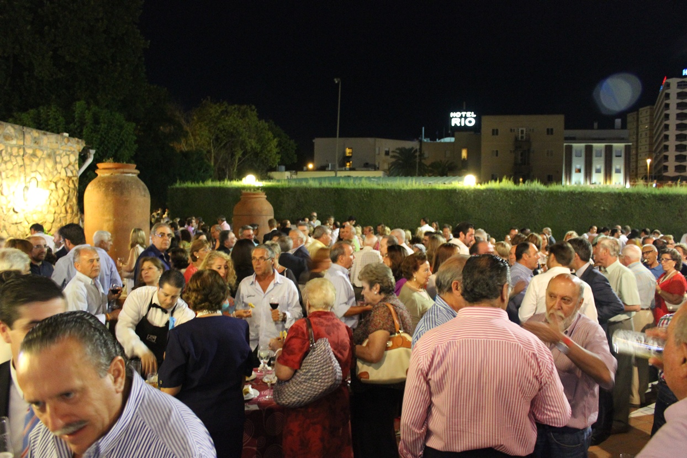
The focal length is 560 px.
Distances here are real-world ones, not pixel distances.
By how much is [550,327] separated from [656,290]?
444cm

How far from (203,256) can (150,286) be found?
209 centimetres

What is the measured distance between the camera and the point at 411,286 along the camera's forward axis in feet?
16.7

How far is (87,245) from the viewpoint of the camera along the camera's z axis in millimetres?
5180

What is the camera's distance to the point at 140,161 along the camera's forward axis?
28328 mm

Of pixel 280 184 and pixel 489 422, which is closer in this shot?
pixel 489 422

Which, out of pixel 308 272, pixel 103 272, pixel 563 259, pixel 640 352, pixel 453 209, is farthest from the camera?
pixel 453 209

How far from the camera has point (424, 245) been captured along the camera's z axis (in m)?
9.56

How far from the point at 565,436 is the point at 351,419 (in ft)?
5.48

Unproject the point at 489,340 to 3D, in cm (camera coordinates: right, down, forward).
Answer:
(72, 55, 274)

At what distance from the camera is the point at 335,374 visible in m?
3.62

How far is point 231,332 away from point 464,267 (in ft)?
5.15

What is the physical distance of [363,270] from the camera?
4.46 metres

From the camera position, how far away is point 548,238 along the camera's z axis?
12.5 m

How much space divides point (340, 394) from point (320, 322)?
1.73 feet

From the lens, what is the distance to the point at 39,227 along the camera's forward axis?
861cm

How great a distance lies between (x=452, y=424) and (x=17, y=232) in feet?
42.8

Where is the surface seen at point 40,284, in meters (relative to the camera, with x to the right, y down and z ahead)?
(-1.42, 0.26, 2.62)

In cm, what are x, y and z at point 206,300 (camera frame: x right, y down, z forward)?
(-90, 47, 366)

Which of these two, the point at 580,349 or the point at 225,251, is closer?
the point at 580,349

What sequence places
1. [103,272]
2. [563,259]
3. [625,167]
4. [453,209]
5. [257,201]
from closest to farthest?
[563,259]
[103,272]
[257,201]
[453,209]
[625,167]

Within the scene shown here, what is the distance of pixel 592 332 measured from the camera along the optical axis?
3523 mm
